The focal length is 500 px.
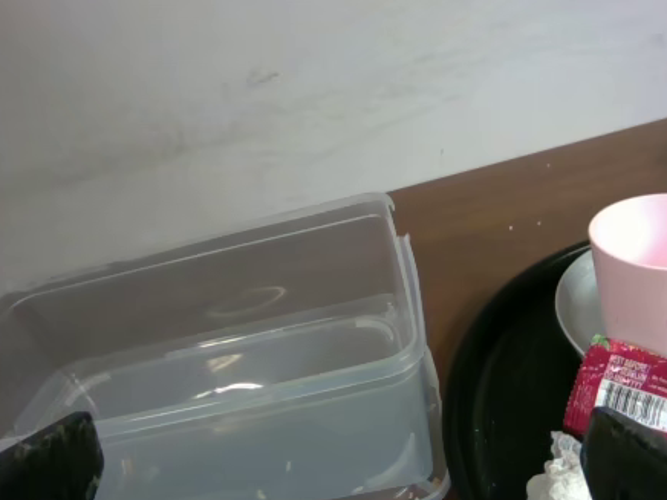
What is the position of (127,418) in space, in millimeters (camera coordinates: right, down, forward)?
(-95, 78, 228)

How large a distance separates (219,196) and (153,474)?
1.379 feet

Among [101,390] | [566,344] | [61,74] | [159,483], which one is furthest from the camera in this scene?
[61,74]

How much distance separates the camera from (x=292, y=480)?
0.860 ft

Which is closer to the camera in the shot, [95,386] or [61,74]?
[95,386]

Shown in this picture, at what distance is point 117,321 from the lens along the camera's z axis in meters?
0.427

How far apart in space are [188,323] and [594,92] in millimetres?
526

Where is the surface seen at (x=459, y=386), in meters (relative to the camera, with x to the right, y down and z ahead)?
(0.078, 0.084, 0.303)

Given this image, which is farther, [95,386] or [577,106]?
[577,106]

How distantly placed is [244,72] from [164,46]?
0.087 meters

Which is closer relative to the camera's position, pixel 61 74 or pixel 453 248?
pixel 453 248

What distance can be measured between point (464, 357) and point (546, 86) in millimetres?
403

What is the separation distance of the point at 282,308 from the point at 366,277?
0.259ft

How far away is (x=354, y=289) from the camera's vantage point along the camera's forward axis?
0.408 metres

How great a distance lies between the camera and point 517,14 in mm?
542

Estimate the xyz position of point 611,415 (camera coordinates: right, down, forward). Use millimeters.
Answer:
(50, 30, 86)

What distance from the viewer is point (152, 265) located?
1.306ft

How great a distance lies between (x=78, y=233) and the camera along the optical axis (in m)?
0.639

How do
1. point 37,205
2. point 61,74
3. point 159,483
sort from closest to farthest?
point 159,483, point 61,74, point 37,205

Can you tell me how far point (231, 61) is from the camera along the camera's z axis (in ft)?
1.813

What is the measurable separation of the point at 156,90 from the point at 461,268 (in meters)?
0.387

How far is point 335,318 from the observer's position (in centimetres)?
41.3

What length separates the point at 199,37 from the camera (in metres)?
0.540
